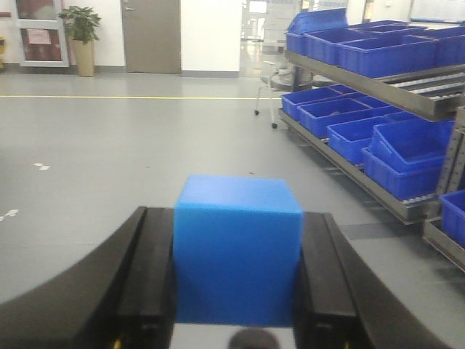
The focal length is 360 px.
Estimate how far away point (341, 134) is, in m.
2.340
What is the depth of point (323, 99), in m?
2.916
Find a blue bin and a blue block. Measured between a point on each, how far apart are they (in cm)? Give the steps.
Blue bin: at (389, 54), depth ≈ 197.0 cm
Blue block: at (237, 225), depth ≈ 9.2 cm
Gap across the image ≈ 105.9 cm
Depth gap = 197.0 − 9.2 = 187.8 cm
Total distance = √(gap across the image² + depth gap²) = √(105.9² + 187.8²) = 215.6 cm
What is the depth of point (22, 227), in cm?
176.6
